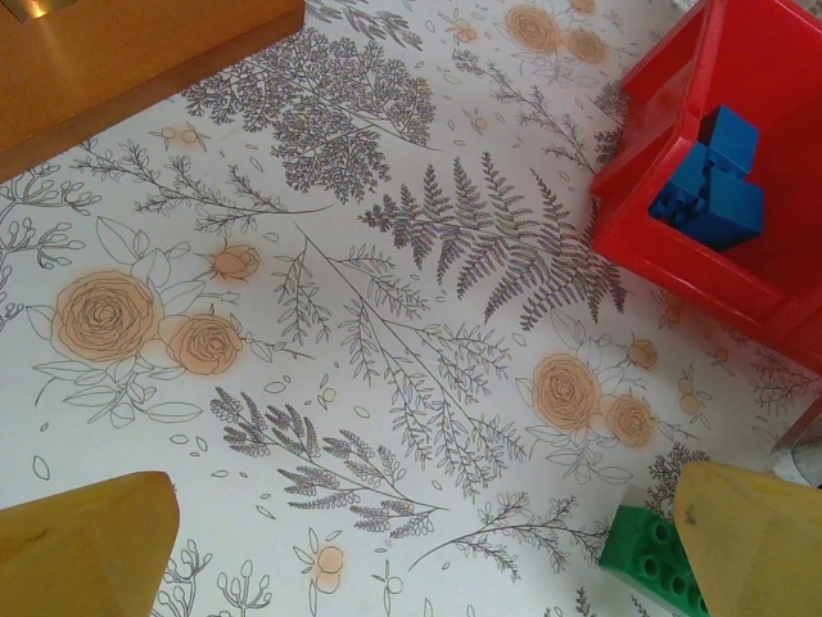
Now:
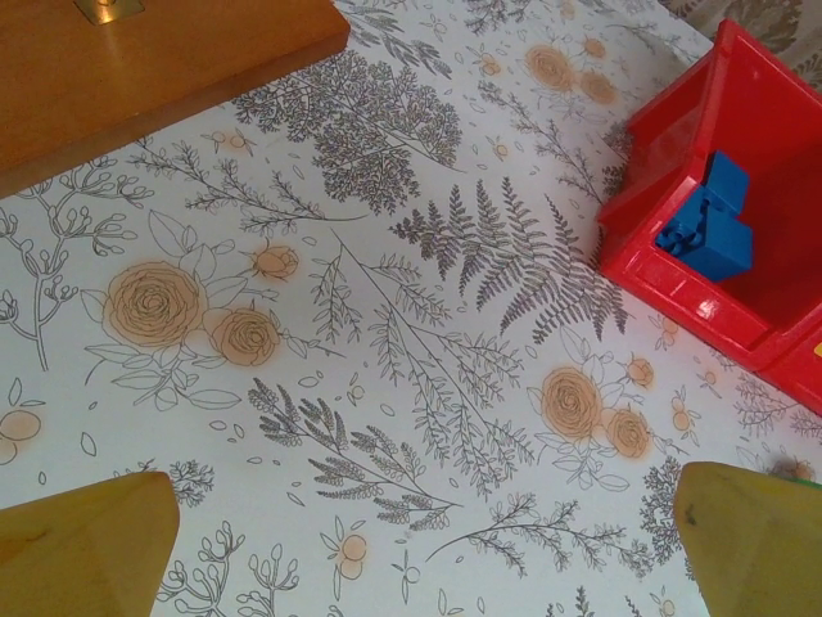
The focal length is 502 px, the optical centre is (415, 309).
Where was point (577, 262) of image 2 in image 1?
[568, 239]
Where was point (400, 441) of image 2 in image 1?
[376, 444]
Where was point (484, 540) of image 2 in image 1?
[473, 544]
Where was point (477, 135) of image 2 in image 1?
[452, 109]
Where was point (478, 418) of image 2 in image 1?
[462, 414]
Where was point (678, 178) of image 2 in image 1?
[671, 139]
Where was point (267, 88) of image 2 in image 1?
[220, 76]
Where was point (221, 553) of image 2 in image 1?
[187, 573]
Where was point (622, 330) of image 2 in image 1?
[621, 310]
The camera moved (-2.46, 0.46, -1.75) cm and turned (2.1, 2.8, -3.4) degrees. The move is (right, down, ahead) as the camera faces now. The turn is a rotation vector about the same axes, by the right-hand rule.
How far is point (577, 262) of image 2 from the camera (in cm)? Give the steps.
In image 1: (568, 239)
Lens distortion: small
With the camera's turn undone = (568, 239) rotated by (-2.1, -2.8, 3.4) degrees = (544, 267)
Parallax in x = 544 − 577 = -33 px
Pixels from centre = 544 − 415 = 129 px
Depth = (focal length × move right − pixels from centre × move ahead) / parallax = (502 × (-2.46) − 129 × (-1.75)) / (-33) = (-1234.92 − (-225.75)) / (-33) = -1009.17 / (-33) = 30.6 cm
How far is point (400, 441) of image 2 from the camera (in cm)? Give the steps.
In image 1: (376, 444)
Lens distortion: small
With the camera's turn undone = (376, 444) rotated by (-2.1, -2.8, 3.4) degrees = (342, 461)
Parallax in x = 342 − 400 = -58 px
Pixels from centre = 342 − 415 = -73 px
Depth = (focal length × move right − pixels from centre × move ahead) / parallax = (502 × (-2.46) − (-73) × (-1.75)) / (-58) = (-1234.92 − 127.75) / (-58) = -1362.67 / (-58) = 23.5 cm
